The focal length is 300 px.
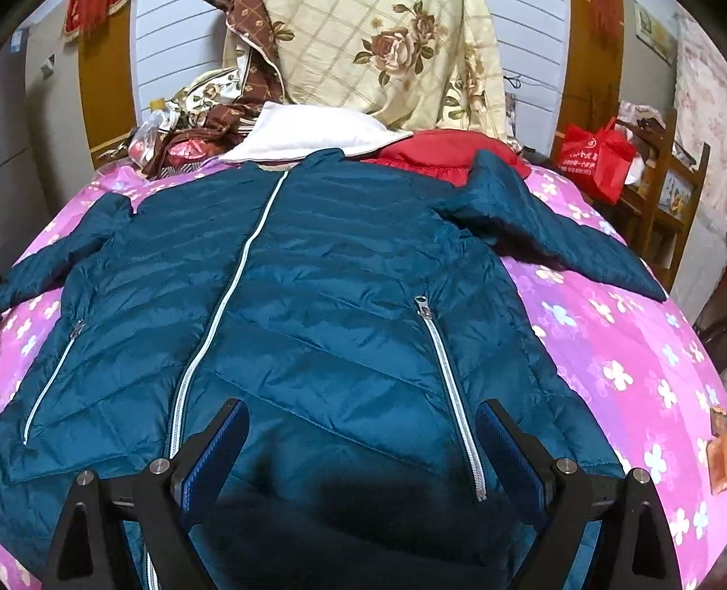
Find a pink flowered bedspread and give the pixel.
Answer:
[623,355]

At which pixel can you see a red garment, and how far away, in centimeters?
(443, 153), 59.0 centimeters

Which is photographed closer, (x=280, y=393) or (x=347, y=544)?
(x=347, y=544)

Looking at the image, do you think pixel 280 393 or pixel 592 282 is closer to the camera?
pixel 280 393

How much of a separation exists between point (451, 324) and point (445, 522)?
0.15 metres

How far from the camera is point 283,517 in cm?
11.8

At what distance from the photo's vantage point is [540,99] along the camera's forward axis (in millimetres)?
974

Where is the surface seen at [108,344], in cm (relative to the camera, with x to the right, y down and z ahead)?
(-22.4, 3.8, 19.0)

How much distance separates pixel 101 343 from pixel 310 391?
8.01 inches

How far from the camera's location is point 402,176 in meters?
0.48

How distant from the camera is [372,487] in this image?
0.14m

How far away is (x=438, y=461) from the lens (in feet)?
0.48

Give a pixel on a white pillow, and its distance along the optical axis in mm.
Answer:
(307, 131), 689 mm

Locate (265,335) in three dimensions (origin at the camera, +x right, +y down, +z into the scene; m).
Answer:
(-0.071, 0.029, 0.209)

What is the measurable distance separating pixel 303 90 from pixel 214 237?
0.90m

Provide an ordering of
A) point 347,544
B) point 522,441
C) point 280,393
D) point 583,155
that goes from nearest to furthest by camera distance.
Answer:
point 522,441 → point 347,544 → point 280,393 → point 583,155

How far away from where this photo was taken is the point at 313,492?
0.429 ft

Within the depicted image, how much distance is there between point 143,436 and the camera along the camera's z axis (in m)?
0.14

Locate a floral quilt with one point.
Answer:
(384,44)

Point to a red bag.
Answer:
[596,158]

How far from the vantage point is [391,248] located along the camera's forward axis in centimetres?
30.8

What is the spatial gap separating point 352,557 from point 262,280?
0.23 metres
